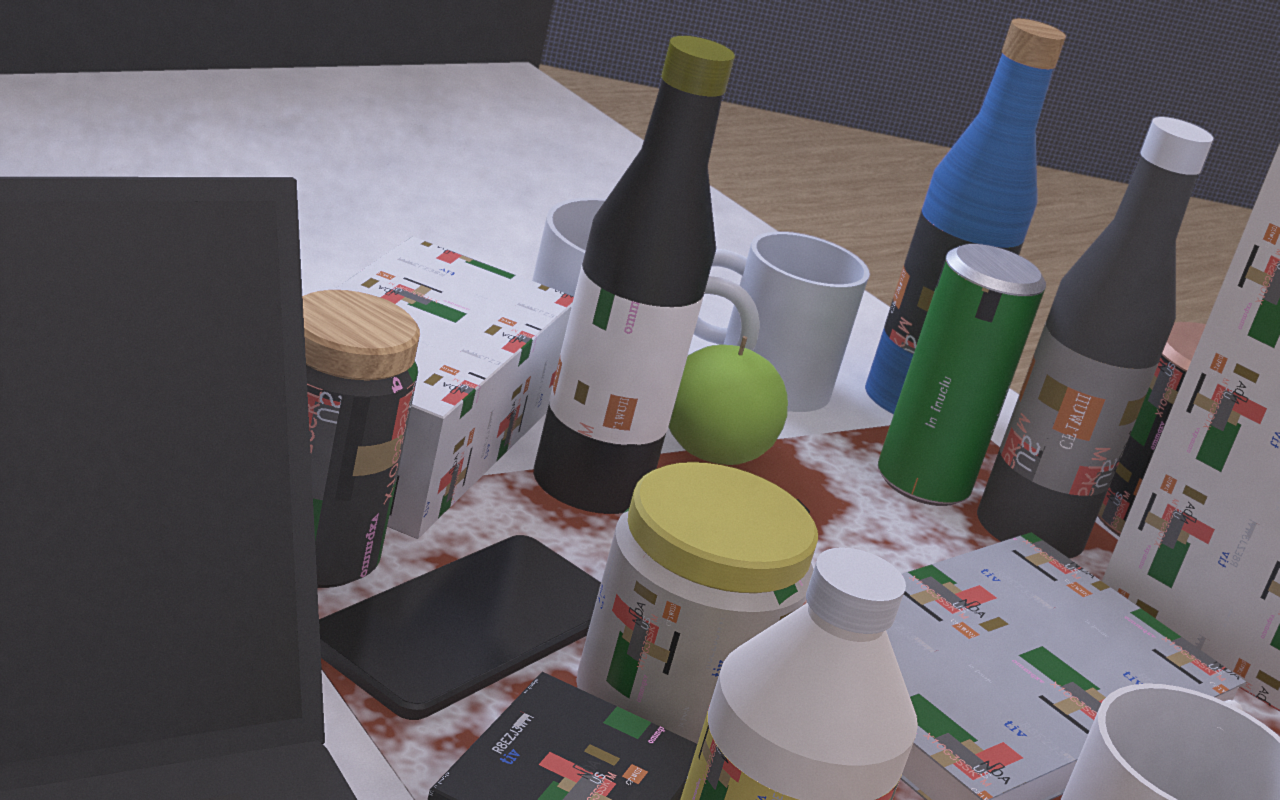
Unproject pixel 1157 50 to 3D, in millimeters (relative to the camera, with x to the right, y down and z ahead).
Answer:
(924, -624, 3501)

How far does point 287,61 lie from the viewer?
4.606 ft

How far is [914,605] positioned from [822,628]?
0.290 metres

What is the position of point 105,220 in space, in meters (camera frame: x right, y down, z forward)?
(-0.191, -0.064, 0.699)

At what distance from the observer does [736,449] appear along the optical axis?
100.7cm

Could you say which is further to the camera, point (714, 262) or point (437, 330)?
point (714, 262)

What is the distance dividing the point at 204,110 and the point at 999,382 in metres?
0.584

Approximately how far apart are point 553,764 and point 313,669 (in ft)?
0.322

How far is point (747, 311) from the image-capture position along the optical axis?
1.053 m

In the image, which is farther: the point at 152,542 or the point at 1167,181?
the point at 1167,181

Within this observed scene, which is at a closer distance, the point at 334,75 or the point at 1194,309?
the point at 334,75

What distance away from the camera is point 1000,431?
1.151 meters

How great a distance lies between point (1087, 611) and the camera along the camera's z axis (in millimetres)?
948

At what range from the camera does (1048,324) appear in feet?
3.266

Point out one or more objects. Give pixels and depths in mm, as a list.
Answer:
- mug [796,309]: 1080 mm
- jar [355,423]: 808 mm

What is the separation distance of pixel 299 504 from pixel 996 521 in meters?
0.430

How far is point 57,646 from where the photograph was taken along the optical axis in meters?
0.691

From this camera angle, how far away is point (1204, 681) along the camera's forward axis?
91.6 cm
